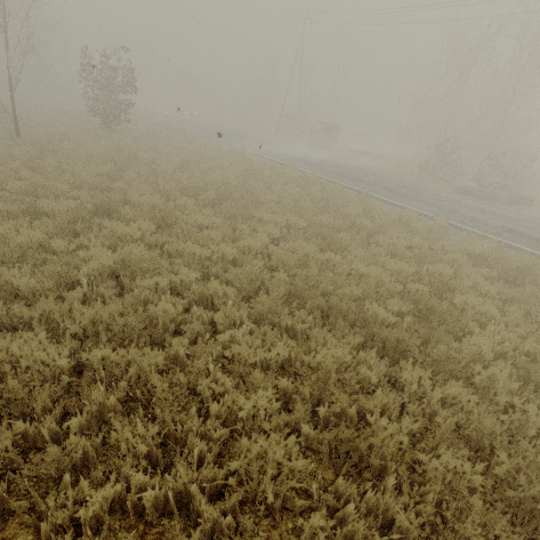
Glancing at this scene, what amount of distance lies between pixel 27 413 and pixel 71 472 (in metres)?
0.86

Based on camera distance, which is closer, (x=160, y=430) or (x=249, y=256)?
(x=160, y=430)

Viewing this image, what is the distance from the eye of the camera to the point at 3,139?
16.9 m

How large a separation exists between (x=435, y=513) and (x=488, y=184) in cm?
2226

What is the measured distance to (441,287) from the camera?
25.2 feet

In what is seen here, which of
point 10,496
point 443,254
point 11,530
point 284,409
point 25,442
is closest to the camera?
point 11,530

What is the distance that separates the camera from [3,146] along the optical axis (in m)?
15.1

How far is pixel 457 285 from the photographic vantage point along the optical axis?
8028mm

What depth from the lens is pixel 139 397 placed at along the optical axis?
384 cm

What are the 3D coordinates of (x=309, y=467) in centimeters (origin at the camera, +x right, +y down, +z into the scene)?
(40, 200, 356)

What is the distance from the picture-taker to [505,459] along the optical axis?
3.57 meters

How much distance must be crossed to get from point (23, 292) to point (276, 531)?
16.0ft

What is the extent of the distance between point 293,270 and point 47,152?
12.2 meters

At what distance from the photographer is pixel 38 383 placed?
3628mm

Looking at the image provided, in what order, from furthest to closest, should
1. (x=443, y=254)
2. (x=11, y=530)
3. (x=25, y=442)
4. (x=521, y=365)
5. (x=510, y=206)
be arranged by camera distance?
(x=510, y=206), (x=443, y=254), (x=521, y=365), (x=25, y=442), (x=11, y=530)

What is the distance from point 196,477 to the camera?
321cm

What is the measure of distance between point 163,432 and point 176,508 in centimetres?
73

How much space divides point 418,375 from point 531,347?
290cm

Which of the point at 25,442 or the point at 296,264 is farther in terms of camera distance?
the point at 296,264

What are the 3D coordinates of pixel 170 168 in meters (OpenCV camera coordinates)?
(-4.13, -4.16, 15.45)

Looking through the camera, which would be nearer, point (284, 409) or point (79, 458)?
point (79, 458)

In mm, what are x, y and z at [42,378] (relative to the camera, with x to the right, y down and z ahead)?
(-2333, 1118, 3647)
